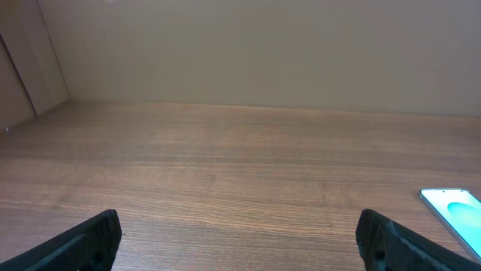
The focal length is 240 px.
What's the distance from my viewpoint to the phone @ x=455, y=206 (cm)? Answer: Roughly 32.8 centimetres
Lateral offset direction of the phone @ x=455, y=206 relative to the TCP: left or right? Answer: Right
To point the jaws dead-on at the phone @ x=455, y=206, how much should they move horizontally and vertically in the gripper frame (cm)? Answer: 29.2 centimetres to the right and 15.8 centimetres down
